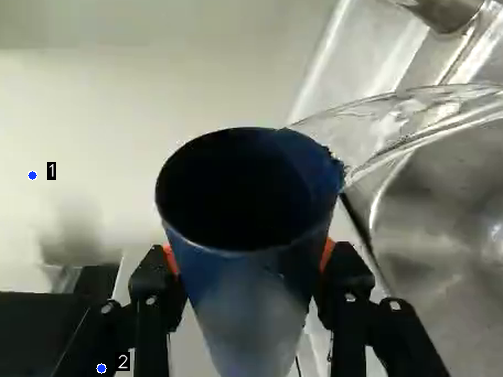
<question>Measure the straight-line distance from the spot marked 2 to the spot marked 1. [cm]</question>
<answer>46.5 cm.</answer>
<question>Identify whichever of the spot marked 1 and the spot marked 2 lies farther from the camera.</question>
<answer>The spot marked 1.</answer>
